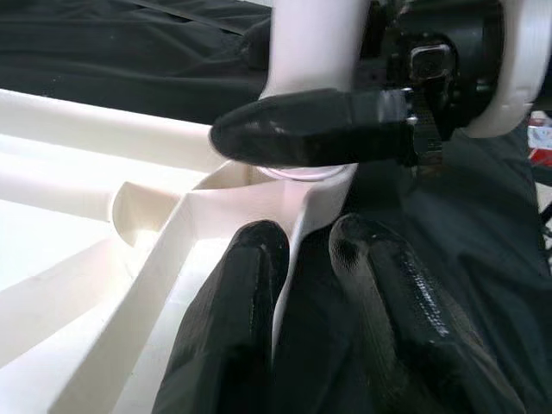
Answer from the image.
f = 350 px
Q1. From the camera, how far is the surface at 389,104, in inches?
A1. 4.2 in

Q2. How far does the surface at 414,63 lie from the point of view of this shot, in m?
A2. 0.111 m

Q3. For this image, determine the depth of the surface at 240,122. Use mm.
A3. 115 mm

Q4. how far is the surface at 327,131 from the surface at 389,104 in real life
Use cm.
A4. 2.1 cm

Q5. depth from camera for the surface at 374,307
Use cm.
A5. 6.5 cm

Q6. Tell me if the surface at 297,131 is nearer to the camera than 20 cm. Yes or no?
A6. Yes

